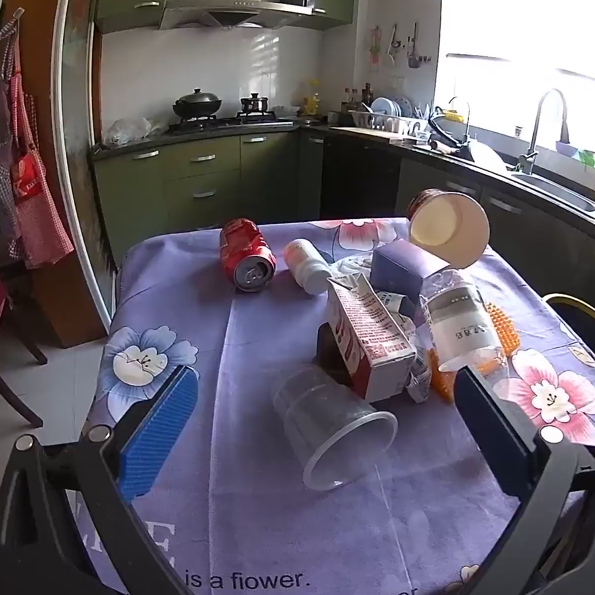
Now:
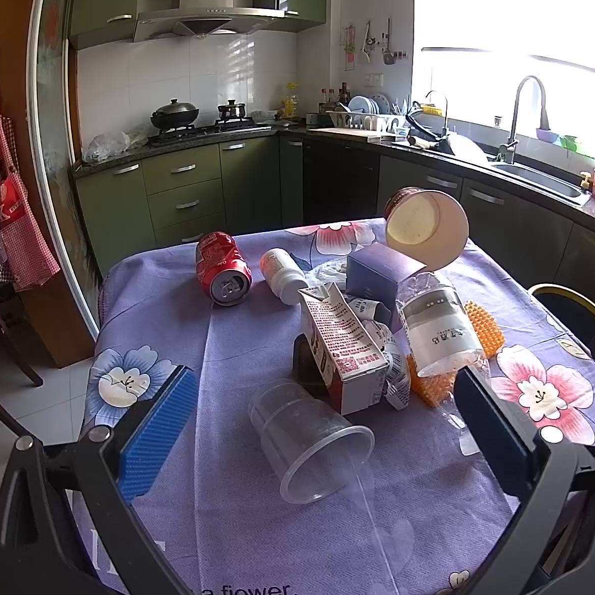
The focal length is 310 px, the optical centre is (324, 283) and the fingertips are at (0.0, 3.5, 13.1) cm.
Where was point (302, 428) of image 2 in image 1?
[328, 413]
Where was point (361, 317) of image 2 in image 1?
[388, 308]
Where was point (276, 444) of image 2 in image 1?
[300, 428]
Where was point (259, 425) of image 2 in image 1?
[282, 410]
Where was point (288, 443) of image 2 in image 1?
[312, 428]
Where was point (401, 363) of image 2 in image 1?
[424, 356]
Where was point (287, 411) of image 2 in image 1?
[312, 396]
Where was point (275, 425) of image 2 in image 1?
[298, 409]
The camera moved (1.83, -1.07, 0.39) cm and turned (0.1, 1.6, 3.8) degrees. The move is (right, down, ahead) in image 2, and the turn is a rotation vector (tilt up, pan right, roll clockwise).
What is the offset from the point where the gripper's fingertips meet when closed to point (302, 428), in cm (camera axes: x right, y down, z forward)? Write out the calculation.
Match in image 1: (328, 413)
Lens distortion: too large to triangulate
Estimated depth: about 18.6 cm
Right of the camera: about -1.4 cm
Down from the camera: about 9.4 cm
From the fingertips = (right, down, depth) - fingertips = (-1.4, 9.4, 18.6) - (0.0, 3.5, 13.1) = (-1.4, 5.9, 5.5) cm
Between the fingers? no
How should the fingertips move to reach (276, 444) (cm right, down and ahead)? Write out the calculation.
Match in image 1: (300, 428)
Lens distortion: too large to triangulate
Estimated depth: about 18.6 cm
Right of the camera: about -3.2 cm
Down from the camera: about 10.8 cm
From the fingertips = (right, down, depth) - fingertips = (-3.2, 10.8, 18.6) - (0.0, 3.5, 13.1) = (-3.2, 7.3, 5.5) cm
Between the fingers? no
